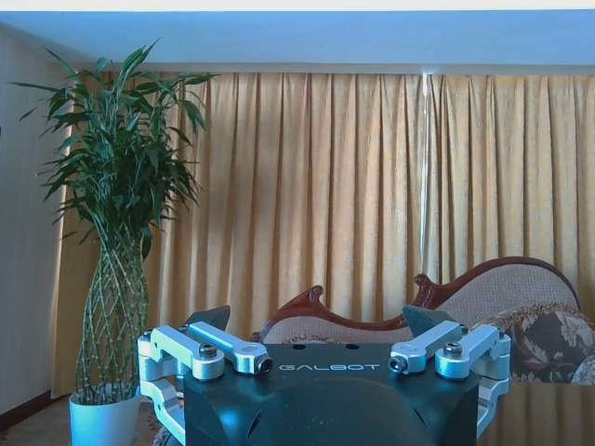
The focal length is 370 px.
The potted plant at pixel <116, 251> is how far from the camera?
approx. 72.4 in
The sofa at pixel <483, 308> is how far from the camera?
approx. 72.3 in
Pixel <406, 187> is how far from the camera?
approx. 98.7 in
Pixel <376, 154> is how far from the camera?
approx. 100.2 in
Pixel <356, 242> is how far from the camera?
approx. 98.6 in
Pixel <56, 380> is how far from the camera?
approx. 98.1 in
